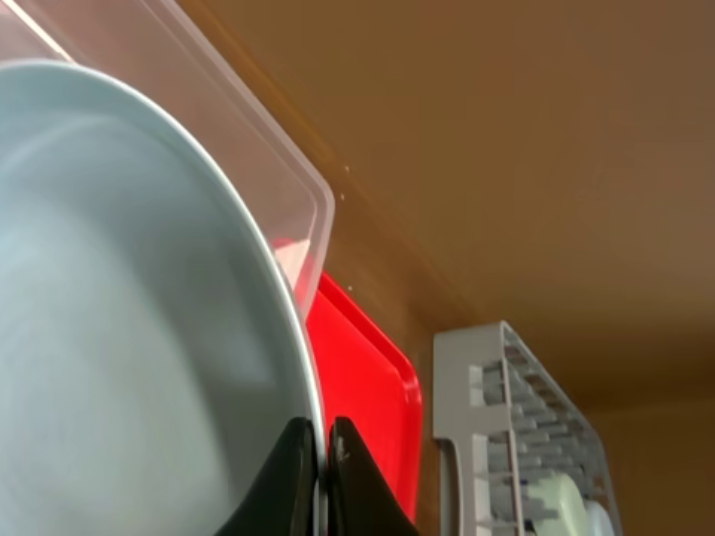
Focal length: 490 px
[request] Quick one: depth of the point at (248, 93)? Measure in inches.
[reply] approx. 13.9 inches
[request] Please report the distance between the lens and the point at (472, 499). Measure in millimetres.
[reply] approx. 558 millimetres
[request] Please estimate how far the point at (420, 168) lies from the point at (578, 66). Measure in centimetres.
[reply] approx. 21.5 centimetres
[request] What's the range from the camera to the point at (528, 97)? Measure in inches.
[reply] approx. 22.4 inches
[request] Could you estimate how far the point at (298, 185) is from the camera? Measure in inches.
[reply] approx. 15.5 inches
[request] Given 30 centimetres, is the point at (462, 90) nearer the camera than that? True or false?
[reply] false
